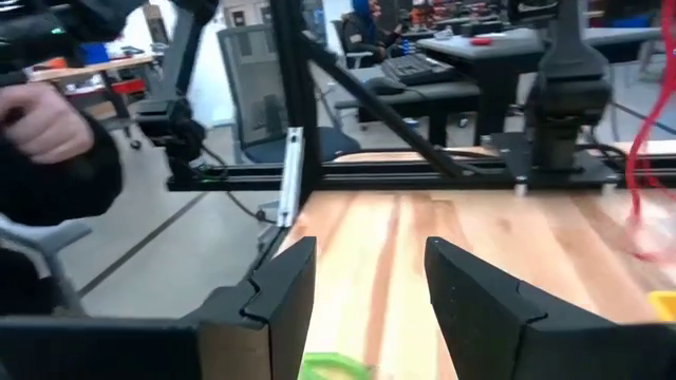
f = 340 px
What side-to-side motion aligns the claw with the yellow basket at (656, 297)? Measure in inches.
Right by 7.9 inches
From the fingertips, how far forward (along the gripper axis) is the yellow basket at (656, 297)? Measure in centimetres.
9.2 centimetres
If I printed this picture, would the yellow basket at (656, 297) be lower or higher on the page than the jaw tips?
Lower
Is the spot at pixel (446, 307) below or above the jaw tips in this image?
Below
